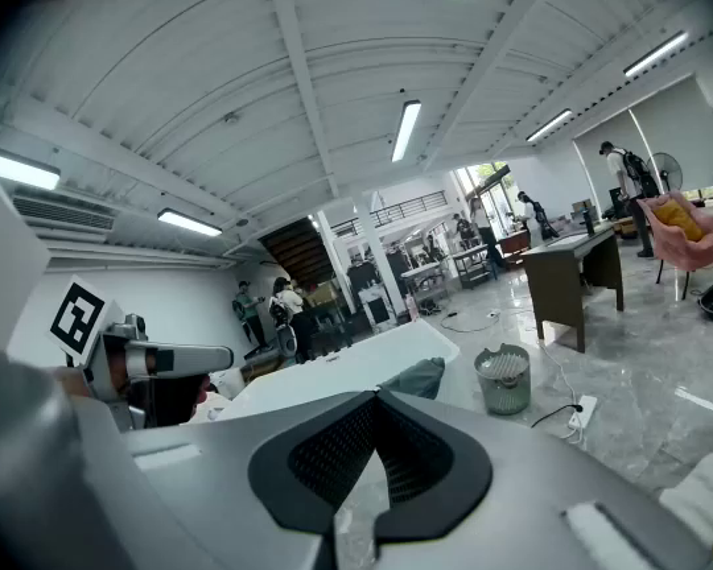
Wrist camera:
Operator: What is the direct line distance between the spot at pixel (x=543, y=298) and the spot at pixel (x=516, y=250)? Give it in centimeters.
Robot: 327.4
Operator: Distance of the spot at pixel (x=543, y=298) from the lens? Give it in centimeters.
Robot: 112.4
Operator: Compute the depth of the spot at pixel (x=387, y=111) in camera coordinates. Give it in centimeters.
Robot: 207.8
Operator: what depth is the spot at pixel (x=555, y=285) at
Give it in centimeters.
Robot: 98.2
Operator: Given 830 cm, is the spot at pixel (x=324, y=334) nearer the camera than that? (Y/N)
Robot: Y
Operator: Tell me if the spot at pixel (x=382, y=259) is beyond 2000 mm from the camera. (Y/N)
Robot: Y
